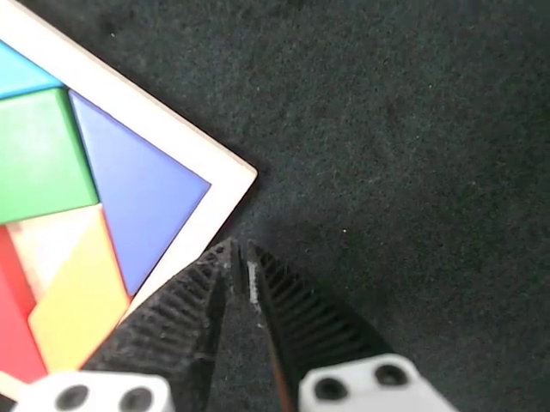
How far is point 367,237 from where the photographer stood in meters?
0.135

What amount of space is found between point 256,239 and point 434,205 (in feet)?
0.202

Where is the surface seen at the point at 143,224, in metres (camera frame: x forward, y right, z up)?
(0.123, -0.040, -0.008)

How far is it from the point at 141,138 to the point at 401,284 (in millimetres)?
101

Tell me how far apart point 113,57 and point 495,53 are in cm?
11.6

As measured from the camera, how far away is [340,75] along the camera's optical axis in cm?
12.0

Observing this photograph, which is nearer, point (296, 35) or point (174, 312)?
point (174, 312)

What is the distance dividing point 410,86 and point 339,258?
0.061 m

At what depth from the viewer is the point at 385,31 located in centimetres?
11.7

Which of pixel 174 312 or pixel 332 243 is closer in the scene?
pixel 174 312

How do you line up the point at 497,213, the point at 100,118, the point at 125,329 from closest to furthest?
the point at 125,329
the point at 100,118
the point at 497,213

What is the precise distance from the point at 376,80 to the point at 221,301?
0.266 ft

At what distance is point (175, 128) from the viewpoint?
11.5cm

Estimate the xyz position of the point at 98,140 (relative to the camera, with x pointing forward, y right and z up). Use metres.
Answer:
(0.115, -0.050, 0.018)

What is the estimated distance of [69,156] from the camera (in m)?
0.116

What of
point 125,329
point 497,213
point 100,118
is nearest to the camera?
point 125,329

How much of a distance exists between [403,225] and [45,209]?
0.380ft

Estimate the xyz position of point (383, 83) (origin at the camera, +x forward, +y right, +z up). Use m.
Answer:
(0.121, 0.035, 0.036)

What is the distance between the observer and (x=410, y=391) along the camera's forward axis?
73 millimetres

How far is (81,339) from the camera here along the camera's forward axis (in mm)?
134

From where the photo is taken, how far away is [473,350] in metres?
0.150

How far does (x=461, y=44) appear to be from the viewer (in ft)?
0.389
